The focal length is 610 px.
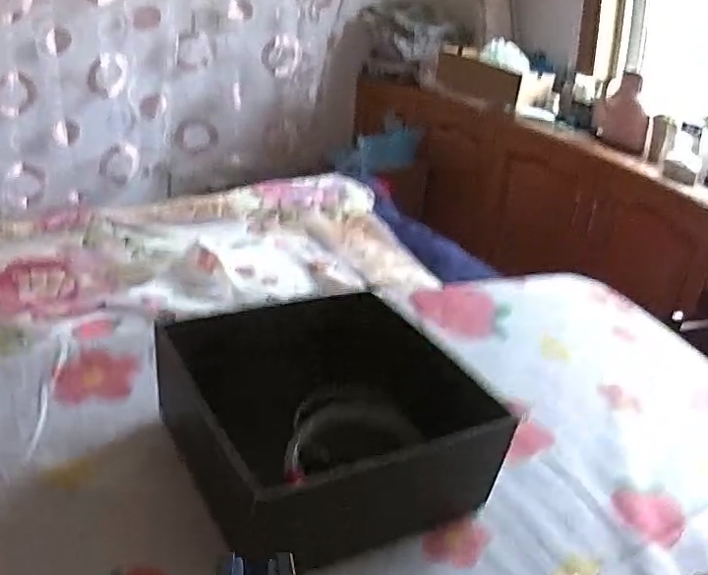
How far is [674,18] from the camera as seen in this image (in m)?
1.71

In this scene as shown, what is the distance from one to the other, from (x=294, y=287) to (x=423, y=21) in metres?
1.60

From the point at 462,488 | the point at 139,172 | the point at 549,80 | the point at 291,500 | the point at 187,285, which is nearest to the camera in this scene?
the point at 291,500

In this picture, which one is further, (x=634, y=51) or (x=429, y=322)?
(x=634, y=51)

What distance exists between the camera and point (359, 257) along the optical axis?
1196mm

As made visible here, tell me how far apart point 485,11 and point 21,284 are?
1841 millimetres

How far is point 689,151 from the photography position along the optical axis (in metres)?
1.49

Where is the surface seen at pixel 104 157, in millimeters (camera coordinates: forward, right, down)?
(1924, -824, -475)

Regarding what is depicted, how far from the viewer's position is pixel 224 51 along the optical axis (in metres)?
1.98

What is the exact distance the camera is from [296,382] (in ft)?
1.07

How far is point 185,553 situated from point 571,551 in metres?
0.18

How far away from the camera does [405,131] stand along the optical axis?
6.729ft

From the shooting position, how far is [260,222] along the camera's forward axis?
1321 millimetres

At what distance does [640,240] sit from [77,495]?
4.862 feet

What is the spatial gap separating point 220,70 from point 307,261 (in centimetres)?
117.1

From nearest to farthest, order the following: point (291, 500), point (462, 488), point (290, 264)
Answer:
1. point (291, 500)
2. point (462, 488)
3. point (290, 264)

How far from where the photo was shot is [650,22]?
179.1 centimetres

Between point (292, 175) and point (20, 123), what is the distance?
101.3 centimetres

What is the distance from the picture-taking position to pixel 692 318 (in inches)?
51.80

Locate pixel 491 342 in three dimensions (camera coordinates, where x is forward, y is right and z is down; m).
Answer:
(0.426, 0.098, 0.036)

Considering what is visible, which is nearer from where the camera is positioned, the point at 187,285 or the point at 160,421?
the point at 160,421

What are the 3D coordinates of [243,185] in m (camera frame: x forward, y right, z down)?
(2.222, -0.399, -0.389)

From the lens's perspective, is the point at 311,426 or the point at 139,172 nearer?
the point at 311,426
